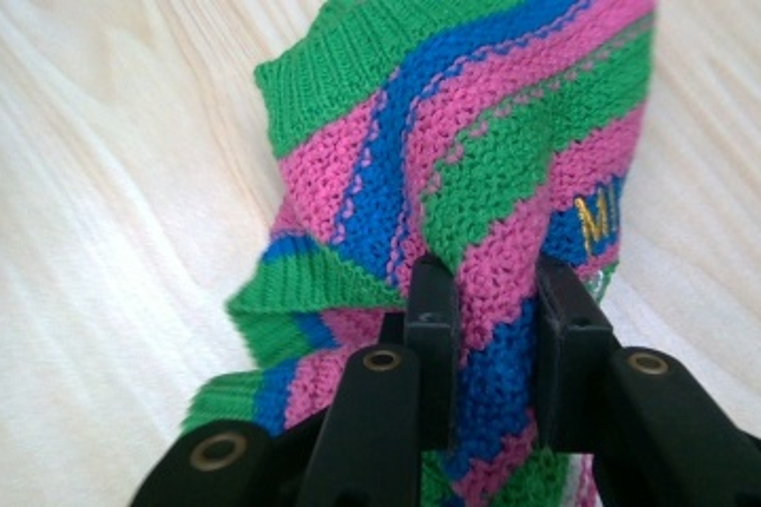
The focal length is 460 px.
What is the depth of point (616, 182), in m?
0.120
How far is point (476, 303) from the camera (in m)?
0.088
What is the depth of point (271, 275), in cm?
13.1
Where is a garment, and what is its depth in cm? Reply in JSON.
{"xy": [455, 108], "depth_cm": 9.3}
